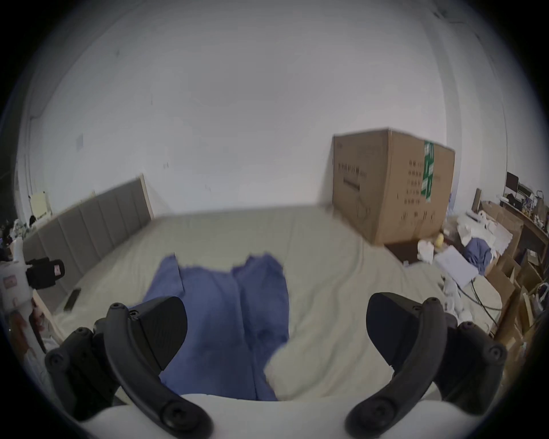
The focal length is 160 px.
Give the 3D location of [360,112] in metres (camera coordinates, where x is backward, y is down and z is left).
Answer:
(-0.918, -0.793, -0.634)

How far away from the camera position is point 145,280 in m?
0.481

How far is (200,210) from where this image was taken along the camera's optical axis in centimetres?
119.6

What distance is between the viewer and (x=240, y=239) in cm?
76.7

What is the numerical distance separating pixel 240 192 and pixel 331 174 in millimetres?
682

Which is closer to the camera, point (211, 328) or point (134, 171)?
point (211, 328)

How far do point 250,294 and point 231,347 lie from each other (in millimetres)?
177

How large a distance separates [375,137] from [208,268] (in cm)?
85.2

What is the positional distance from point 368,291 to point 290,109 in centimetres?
110.3

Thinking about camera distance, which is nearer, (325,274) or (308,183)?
(325,274)

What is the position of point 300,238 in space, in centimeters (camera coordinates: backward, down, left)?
(-75.0, 8.5, -12.0)

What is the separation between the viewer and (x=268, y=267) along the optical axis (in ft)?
1.851

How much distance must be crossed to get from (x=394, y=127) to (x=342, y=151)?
0.655 meters

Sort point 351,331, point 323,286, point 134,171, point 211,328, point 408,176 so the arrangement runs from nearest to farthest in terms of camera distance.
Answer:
1. point 351,331
2. point 211,328
3. point 323,286
4. point 408,176
5. point 134,171

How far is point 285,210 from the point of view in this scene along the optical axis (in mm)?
1109

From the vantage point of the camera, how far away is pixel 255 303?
42.1cm

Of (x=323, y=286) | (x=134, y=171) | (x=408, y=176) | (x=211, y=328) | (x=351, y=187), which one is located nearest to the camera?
(x=211, y=328)

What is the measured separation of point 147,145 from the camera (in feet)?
3.133

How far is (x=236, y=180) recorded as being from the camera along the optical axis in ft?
3.679

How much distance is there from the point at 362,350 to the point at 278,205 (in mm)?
1051

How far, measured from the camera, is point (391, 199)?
1.810ft

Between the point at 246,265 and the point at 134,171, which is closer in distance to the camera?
the point at 246,265

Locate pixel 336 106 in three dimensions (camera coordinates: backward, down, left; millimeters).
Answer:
(-911, -795, -436)
